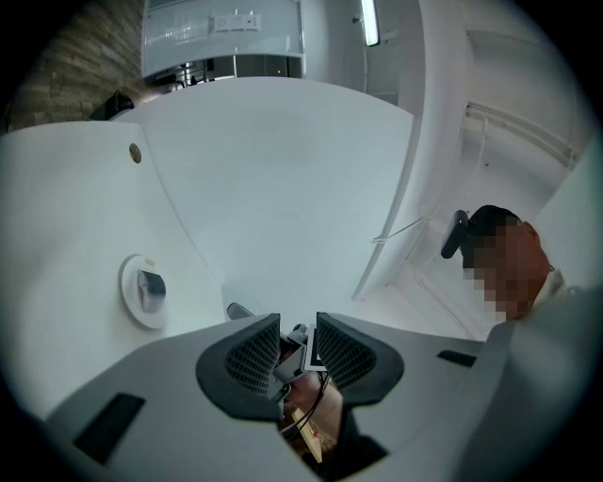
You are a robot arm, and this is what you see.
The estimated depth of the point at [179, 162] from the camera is 14.2 in.
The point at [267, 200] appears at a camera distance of 23.8 in.
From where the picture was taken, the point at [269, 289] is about 39.5 in away.
